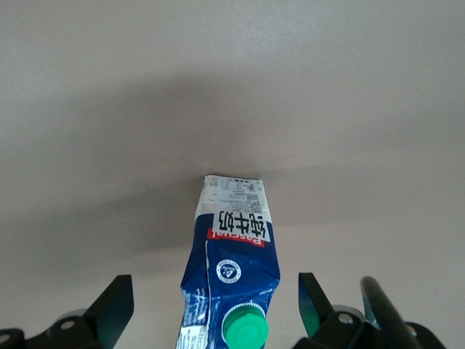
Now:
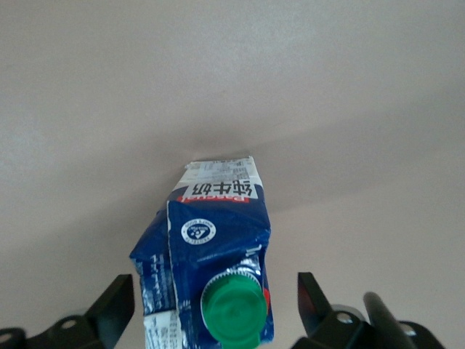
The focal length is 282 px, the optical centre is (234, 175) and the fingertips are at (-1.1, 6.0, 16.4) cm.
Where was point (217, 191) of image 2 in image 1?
[239, 228]
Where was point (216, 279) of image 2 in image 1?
[236, 308]
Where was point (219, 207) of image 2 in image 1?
[242, 249]
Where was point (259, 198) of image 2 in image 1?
[270, 240]
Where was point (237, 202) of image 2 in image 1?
[255, 245]
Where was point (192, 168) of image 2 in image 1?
[210, 184]
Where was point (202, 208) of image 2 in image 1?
[229, 248]
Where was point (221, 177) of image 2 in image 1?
[237, 203]
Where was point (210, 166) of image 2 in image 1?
[226, 185]
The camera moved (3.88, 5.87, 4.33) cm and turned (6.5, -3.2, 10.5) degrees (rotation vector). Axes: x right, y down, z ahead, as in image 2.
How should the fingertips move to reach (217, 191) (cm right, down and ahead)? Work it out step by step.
Same point in image 1: (239, 228)
Lens distortion: small
Without the rotation = (239, 228) rotated by (-6.5, 3.2, -10.5) degrees = (268, 259)
Shift in y = 259 - 191 = 68 px
Pixels from centre = 259 - 175 = 84 px
Depth = (focal length · move down - pixels from centre · move ahead) / shift = (282 · 5.87 - 84 · 4.33) / 68 = (1655.34 - 363.72) / 68 = 1291.62 / 68 = 19.0 cm
Right of the camera = (x - centre x) · depth / focal length = (217 - 234) · 19.0 / 282 = -1.1 cm
Down from the camera = (y - centre y) · depth / focal length = (191 - 175) · 19.0 / 282 = 1.1 cm
Offset = (right, down, depth) - fingertips = (-1.1, 1.1, 19.0) - (-1.1, 6.0, 16.4) = (0.0, -4.9, 2.6) cm
Would the fingertips close on that exact spot? no
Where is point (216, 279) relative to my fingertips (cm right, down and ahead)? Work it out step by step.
Same point in image 1: (236, 308)
Lens distortion: small
Without the rotation = (236, 308) rotated by (-6.5, 3.2, -10.5) degrees = (281, 346)
Shift in y = 346 - 279 = 67 px
Pixels from centre = 346 - 175 = 171 px
Depth = (focal length · move down - pixels from centre · move ahead) / shift = (282 · 5.87 - 171 · 4.33) / 67 = (1655.34 - 740.43) / 67 = 914.91 / 67 = 13.7 cm
Right of the camera = (x - centre x) · depth / focal length = (216 - 234) · 13.7 / 282 = -0.9 cm
Down from the camera = (y - centre y) · depth / focal length = (279 - 175) · 13.7 / 282 = 5.1 cm
Offset = (right, down, depth) - fingertips = (-0.9, 5.1, 13.7) - (-1.1, 6.0, 16.4) = (0.2, -0.9, -2.7) cm
Would the fingertips close on that exact spot? maybe
